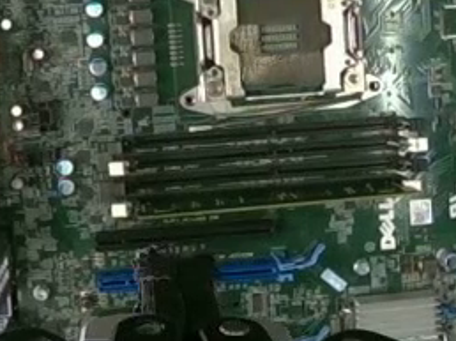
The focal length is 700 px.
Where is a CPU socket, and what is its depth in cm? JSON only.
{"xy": [278, 27], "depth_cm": 34.8}
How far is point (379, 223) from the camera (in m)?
0.356
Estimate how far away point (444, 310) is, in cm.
35.7
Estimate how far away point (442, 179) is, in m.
0.355
